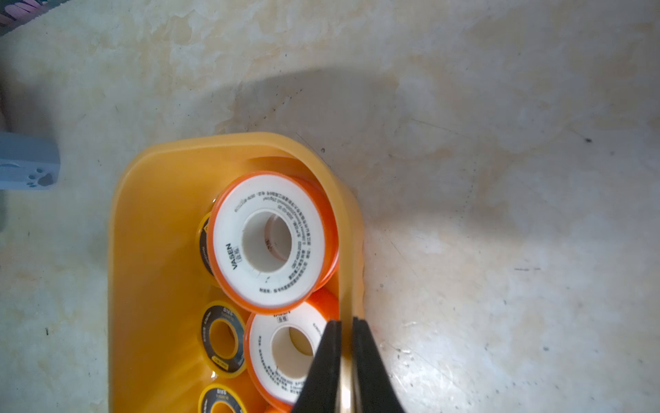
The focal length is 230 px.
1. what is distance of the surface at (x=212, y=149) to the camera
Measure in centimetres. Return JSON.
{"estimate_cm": 12.8}
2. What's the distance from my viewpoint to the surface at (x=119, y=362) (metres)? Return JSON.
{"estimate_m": 0.147}
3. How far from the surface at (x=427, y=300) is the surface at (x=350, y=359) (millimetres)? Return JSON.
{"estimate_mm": 81}
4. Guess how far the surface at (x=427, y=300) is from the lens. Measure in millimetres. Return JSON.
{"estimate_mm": 147}
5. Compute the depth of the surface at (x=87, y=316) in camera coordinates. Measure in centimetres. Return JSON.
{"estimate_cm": 27.0}
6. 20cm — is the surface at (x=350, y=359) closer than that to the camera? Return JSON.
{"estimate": true}
